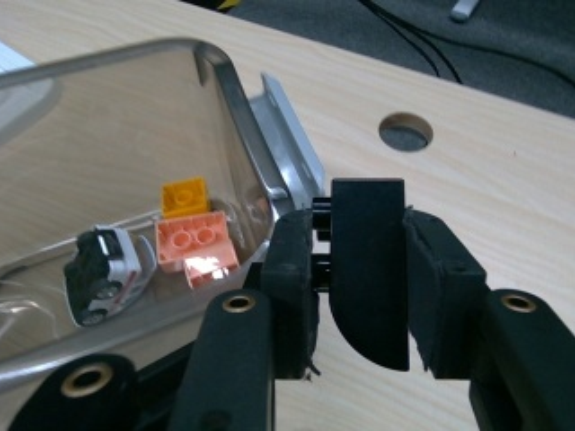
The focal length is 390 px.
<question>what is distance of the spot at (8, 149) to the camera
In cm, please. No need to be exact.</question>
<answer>25 cm</answer>
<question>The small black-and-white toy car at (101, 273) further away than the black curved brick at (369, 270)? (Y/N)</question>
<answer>Y</answer>
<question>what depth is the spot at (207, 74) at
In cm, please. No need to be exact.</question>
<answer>23 cm</answer>
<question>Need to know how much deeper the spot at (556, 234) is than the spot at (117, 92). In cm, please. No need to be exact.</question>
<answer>5 cm</answer>
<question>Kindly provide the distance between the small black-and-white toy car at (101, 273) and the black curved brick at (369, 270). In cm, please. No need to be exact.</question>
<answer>19 cm</answer>
